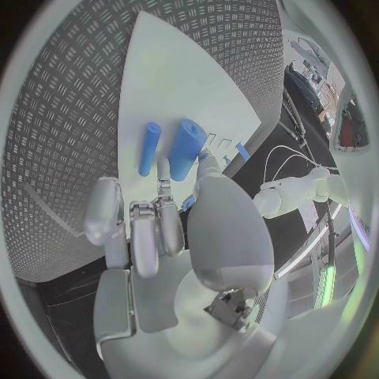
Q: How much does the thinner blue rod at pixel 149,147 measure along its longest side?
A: approx. 0.049 m
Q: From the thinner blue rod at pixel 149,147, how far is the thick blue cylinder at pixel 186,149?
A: approx. 0.039 m
